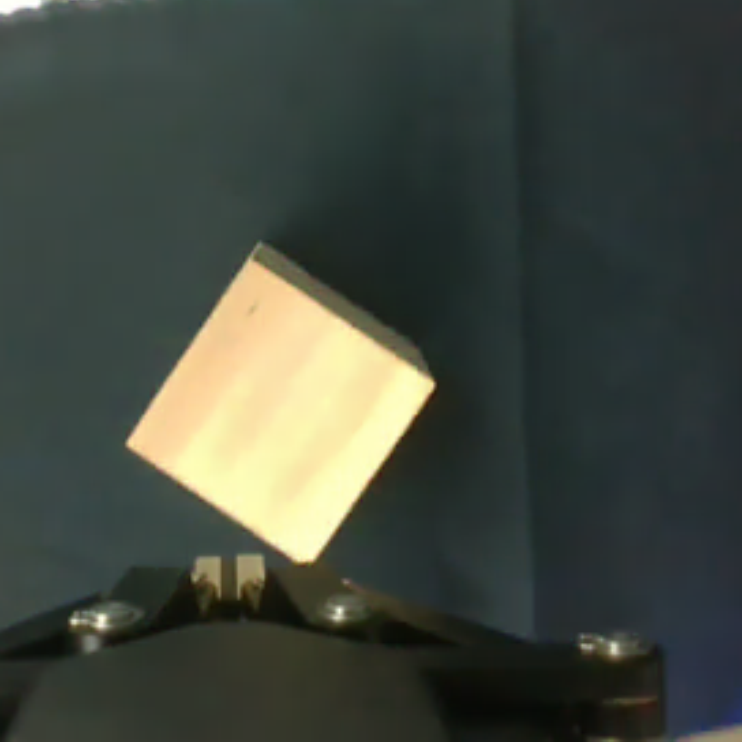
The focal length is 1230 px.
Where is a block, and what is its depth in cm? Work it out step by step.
Location: (293, 391)
Endpoints: (193, 343), (375, 468)
Span in the image = √((375 − 193)² + (468 − 343)²) = 221 px
True span ≈ 5.8 cm
Distance from the camera = focal length × true span / span in the image = 1230 × 5.8 / 221 = 32.3 cm
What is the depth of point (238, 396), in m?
0.326
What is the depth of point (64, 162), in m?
0.381
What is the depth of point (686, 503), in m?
0.379
